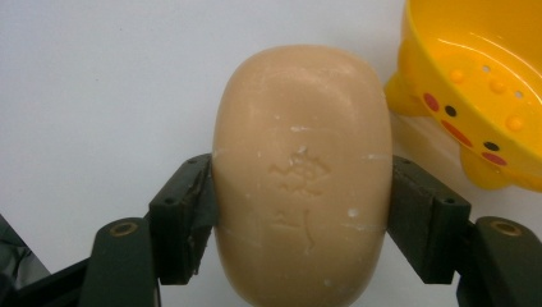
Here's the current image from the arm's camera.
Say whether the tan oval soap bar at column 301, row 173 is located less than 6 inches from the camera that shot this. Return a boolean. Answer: True
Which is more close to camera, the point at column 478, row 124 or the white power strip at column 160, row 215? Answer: I can't see the white power strip here.
